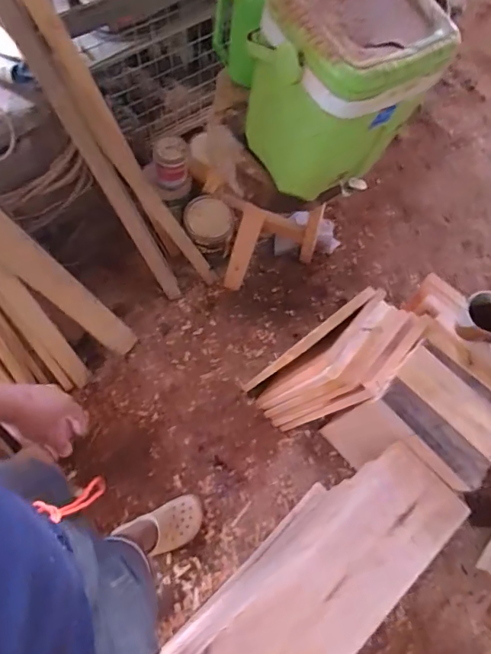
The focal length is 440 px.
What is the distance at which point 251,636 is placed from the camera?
2.199 feet

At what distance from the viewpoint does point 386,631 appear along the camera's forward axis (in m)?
1.197

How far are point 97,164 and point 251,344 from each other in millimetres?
722

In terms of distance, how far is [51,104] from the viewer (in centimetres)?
105.6

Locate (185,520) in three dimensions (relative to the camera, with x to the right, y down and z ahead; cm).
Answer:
(-16.5, 52.6, 120.6)

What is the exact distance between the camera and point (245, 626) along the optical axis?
2.220 ft

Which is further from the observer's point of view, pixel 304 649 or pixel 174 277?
pixel 174 277

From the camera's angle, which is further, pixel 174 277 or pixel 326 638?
pixel 174 277

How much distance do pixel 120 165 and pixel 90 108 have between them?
0.165 metres

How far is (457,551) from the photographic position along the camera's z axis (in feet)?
4.483

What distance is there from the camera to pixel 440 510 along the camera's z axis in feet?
2.458

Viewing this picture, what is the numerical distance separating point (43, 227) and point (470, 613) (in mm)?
1599

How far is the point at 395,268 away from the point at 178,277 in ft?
2.496

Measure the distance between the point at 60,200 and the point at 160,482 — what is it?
866 mm

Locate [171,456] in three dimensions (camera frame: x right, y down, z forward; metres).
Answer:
(-0.220, 0.380, 1.295)

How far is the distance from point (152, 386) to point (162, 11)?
1107mm

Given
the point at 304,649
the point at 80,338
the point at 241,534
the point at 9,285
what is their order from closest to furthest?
the point at 304,649, the point at 9,285, the point at 241,534, the point at 80,338

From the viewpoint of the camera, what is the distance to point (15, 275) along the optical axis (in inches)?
44.29

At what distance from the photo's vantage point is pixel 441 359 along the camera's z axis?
30.69 inches

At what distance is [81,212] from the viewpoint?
1.506m

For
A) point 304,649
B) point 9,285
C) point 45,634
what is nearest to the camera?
point 45,634

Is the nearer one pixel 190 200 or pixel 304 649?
pixel 304 649

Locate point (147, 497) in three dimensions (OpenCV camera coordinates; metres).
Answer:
(-0.280, 0.485, 1.251)
